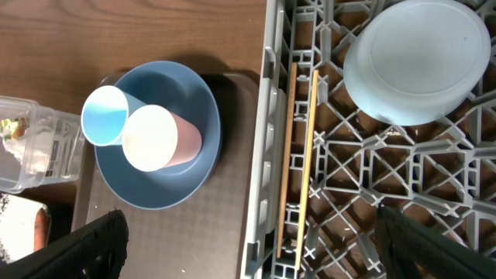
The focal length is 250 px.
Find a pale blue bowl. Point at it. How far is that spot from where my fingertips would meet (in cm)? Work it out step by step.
Where the fingertips would meet: at (245, 230), depth ≈ 9.5 cm
Pale blue bowl: at (418, 57), depth ≈ 21.1 cm
Forward = object depth - fingertip depth = 21.1 - 9.5 = 11.6 cm
Right of the fingertips ≈ 14.7 cm
Down from the fingertips ≈ -10.3 cm
Distance = √(forward² + right² + down²) = √(11.6² + 14.7² + (-10.3)²) = 21.4 cm
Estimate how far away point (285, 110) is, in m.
0.313
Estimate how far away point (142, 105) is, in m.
0.337
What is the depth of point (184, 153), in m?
0.311
